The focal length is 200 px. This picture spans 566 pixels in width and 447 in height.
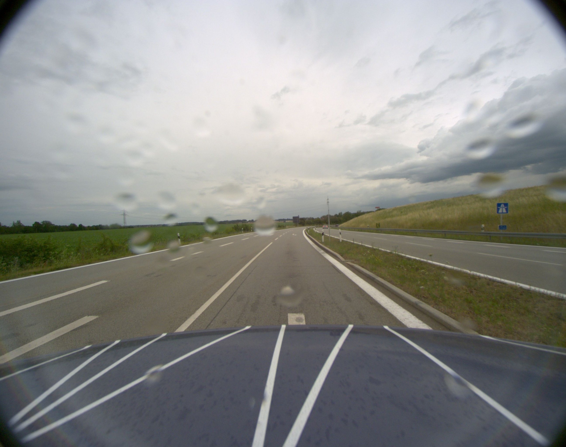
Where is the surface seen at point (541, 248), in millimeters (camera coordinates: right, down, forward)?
(14814, 1313, 11445)

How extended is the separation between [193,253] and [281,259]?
5.71 meters

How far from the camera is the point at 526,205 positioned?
23.3m

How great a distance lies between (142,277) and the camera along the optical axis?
21.5ft

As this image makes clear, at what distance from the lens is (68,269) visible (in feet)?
27.7

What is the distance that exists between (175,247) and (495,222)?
101 feet

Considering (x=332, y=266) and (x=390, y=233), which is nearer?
(x=332, y=266)

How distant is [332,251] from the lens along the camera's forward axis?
11.1 metres

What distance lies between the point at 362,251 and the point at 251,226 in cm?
4195

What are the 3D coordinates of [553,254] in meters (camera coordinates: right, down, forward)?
(12.67, 1.35, 9.35)

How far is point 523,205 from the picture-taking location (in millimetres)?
23648

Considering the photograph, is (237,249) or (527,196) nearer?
(237,249)

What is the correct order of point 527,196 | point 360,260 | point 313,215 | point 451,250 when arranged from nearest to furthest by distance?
point 360,260 → point 451,250 → point 313,215 → point 527,196

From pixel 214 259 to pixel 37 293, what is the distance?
5398 mm

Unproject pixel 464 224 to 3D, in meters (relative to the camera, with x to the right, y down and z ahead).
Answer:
(21.38, -0.20, 23.52)

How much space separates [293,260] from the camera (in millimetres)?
9145

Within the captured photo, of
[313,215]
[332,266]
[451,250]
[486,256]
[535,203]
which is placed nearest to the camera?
[332,266]

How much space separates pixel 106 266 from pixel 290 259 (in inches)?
325

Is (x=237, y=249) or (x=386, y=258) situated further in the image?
(x=237, y=249)

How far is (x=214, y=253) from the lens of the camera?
11.4m

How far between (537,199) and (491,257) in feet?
88.6

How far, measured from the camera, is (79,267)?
8957 mm

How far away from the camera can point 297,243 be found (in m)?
16.6
